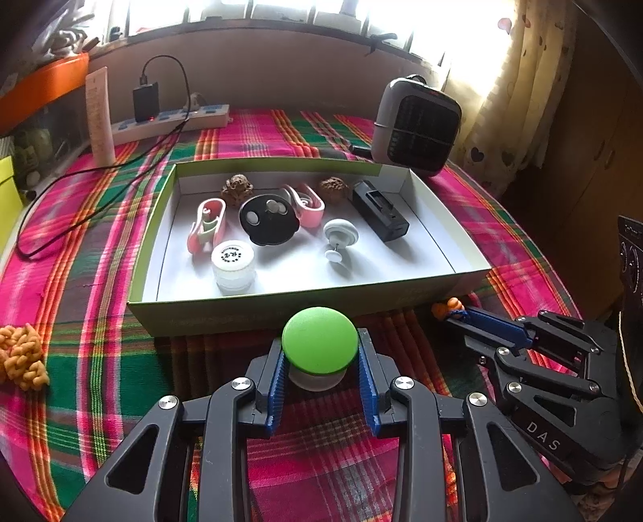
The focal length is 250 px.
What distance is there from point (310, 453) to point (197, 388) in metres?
0.067

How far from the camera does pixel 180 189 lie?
19.3 cm

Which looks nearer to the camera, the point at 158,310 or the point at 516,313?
the point at 158,310

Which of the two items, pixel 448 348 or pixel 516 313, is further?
pixel 516 313

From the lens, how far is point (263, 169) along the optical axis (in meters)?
0.206

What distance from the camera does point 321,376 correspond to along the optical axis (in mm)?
101

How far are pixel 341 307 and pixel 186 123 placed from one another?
38.0 cm

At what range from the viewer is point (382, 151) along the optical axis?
288 millimetres

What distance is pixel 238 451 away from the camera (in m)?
0.052

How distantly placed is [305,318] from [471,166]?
801 mm

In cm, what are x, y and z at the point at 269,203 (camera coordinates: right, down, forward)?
(-3.6, -4.9, 16.7)

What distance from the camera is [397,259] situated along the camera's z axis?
19.7 cm

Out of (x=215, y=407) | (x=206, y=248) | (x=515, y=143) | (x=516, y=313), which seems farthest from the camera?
(x=515, y=143)

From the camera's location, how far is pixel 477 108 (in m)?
0.518

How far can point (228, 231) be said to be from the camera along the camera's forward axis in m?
0.180

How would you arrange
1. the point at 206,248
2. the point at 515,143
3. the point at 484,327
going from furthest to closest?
the point at 515,143
the point at 206,248
the point at 484,327

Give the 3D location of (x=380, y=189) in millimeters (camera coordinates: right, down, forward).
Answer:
(66, -93, 261)

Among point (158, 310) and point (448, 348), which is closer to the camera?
point (158, 310)

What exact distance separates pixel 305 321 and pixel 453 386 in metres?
0.111

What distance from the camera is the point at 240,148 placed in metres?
0.277

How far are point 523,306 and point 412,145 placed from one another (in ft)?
0.774

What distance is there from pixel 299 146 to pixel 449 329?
28.3 cm

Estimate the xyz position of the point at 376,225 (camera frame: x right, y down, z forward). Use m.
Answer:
(0.048, -0.041, 0.209)
